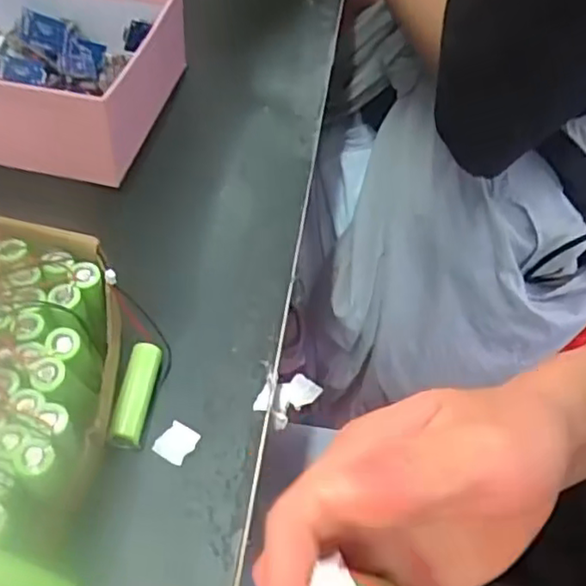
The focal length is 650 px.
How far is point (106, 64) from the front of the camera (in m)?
0.41

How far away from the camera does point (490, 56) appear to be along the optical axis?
0.54 meters

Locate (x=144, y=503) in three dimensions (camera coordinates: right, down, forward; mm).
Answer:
(-61, 87, 257)

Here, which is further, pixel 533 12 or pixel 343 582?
pixel 533 12

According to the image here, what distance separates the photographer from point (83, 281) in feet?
0.88

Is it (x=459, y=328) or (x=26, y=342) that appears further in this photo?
(x=459, y=328)

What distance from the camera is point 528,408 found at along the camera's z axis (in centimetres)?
21.8

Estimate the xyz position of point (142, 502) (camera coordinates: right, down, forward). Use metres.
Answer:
(-0.062, 0.087, 0.257)

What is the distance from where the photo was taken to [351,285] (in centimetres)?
64.2

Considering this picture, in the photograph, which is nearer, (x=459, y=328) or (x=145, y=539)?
(x=145, y=539)

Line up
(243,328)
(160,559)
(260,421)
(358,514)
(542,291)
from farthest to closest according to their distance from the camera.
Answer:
1. (542,291)
2. (243,328)
3. (260,421)
4. (160,559)
5. (358,514)

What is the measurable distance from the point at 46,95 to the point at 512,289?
18.30 inches

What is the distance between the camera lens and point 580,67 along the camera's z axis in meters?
0.52

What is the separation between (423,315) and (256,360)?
14.67 inches

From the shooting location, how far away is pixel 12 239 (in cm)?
27.9

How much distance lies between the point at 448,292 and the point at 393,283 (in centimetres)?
5.2

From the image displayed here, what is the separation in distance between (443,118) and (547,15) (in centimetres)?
9.6

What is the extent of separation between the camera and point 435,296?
2.102 feet

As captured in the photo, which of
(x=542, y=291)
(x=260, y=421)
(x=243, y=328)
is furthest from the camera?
(x=542, y=291)

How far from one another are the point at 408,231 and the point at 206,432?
39.6 centimetres

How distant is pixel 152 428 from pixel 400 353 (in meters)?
0.44

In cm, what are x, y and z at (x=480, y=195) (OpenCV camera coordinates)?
(16.3, -8.3, 59.8)

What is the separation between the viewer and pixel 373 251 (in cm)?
64.3
